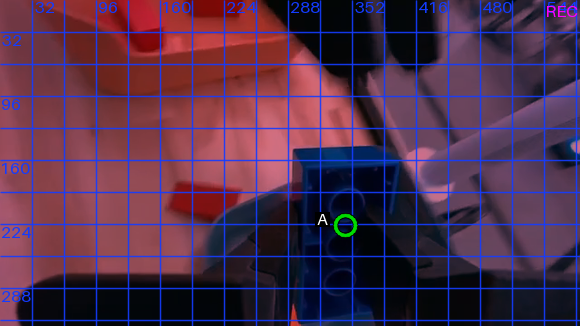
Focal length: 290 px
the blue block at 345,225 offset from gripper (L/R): right 0.3 in
